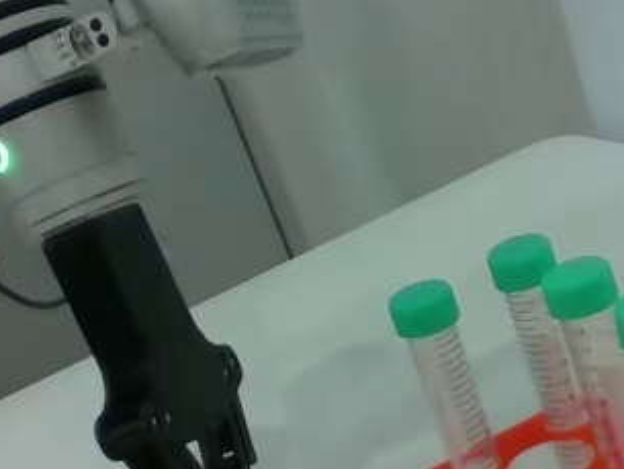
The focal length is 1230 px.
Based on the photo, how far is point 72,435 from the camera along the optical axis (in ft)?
2.306

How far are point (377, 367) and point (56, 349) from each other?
145.1 centimetres

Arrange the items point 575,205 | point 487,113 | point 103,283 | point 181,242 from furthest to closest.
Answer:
point 181,242
point 487,113
point 575,205
point 103,283

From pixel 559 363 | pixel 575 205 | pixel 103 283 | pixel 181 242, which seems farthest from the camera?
pixel 181 242

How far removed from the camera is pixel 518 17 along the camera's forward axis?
1191mm

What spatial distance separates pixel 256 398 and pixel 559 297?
1.046ft

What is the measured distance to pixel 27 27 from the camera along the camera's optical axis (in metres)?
0.464

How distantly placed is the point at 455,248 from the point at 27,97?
1.182 feet

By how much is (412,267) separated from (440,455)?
23.4 cm

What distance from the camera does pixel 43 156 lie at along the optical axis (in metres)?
0.465

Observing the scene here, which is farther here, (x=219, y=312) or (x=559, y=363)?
(x=219, y=312)

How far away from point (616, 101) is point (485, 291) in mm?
216

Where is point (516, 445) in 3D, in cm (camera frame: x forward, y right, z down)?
(42.1, 7.0, 7.3)

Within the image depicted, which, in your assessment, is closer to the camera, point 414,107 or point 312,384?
point 312,384

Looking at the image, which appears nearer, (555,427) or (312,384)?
(555,427)

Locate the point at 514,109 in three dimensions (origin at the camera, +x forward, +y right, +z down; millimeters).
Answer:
(1269, 207, -127)

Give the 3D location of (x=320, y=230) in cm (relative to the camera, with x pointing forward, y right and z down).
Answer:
(192.3, 1.3, -0.6)

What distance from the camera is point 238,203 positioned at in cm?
203.4

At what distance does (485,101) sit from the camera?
1.319m

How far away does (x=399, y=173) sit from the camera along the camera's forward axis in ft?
5.212

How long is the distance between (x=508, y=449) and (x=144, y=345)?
5.80 inches

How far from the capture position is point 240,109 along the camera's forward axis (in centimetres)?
198.1

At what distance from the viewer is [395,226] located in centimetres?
84.2
